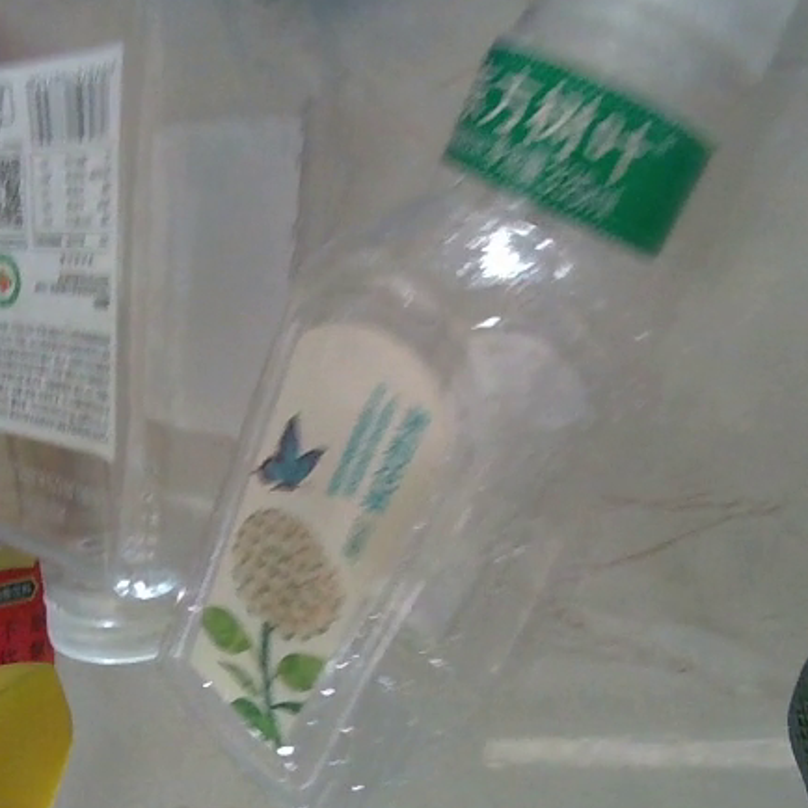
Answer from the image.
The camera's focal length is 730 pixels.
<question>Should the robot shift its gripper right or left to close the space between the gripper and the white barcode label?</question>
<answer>left</answer>
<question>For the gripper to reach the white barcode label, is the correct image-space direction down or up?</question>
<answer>up</answer>
